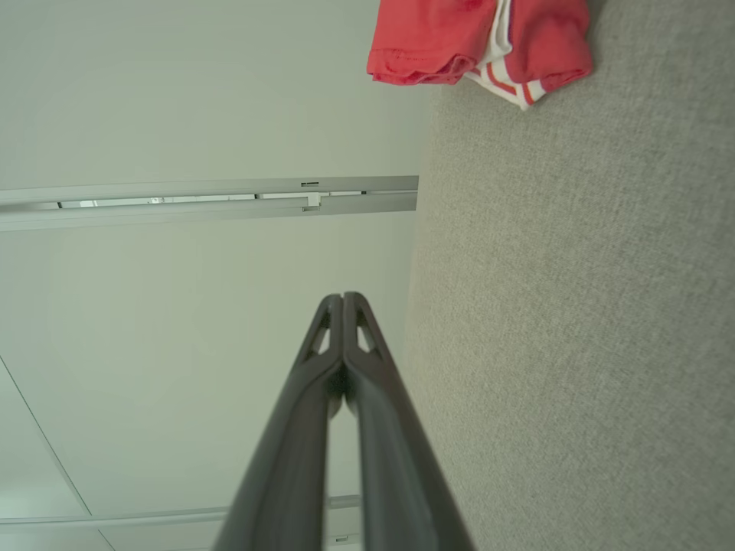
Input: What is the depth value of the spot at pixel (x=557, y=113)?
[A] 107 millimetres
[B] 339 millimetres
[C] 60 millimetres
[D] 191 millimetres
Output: D
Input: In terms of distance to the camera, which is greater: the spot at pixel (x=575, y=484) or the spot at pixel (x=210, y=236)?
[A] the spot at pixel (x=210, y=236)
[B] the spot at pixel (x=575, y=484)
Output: A
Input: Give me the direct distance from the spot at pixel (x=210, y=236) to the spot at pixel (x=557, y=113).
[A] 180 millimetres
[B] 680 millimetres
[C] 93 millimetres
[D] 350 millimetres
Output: B
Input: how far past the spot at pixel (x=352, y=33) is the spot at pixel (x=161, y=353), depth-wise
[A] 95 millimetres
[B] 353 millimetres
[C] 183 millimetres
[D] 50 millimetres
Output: C
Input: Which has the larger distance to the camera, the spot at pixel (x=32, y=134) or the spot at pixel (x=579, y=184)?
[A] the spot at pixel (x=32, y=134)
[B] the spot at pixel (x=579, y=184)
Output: A
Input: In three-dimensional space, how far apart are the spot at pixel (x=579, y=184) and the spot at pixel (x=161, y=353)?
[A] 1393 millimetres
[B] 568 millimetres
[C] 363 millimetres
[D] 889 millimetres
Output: D
